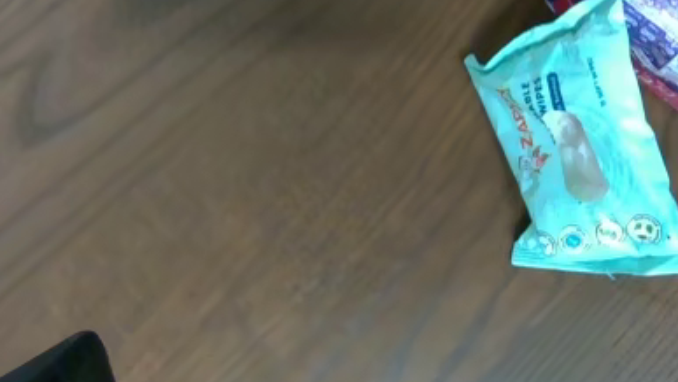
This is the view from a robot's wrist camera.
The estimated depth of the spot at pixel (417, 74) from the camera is 0.29m.
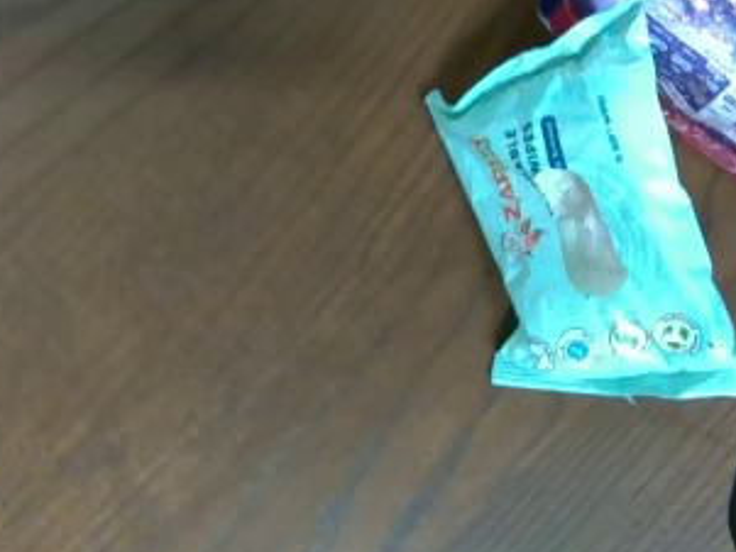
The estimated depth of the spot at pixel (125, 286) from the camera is 0.30m.
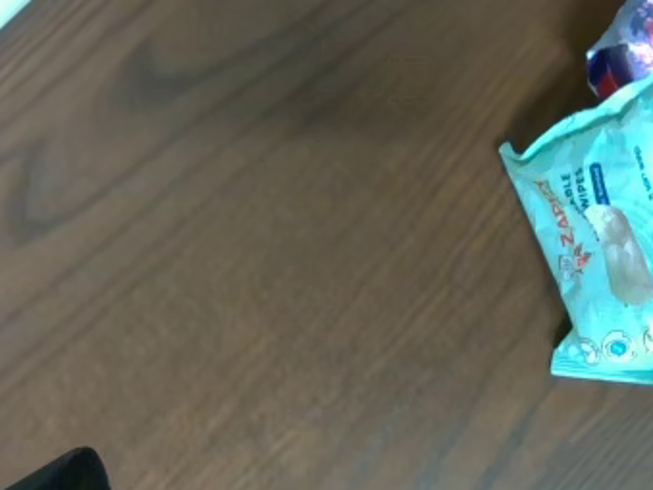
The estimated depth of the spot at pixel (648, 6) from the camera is 0.23m.
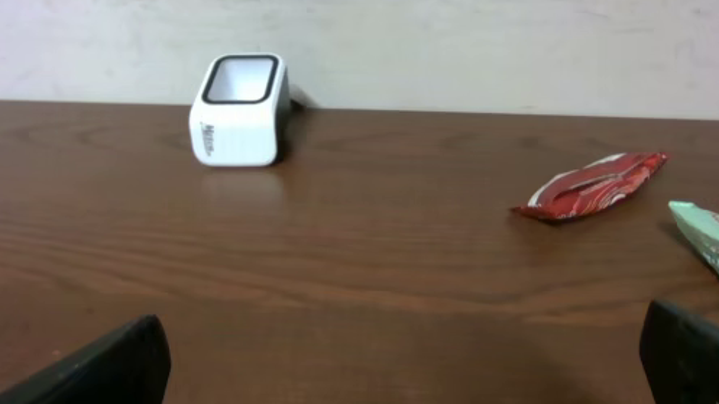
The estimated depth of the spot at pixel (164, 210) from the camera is 0.44m.
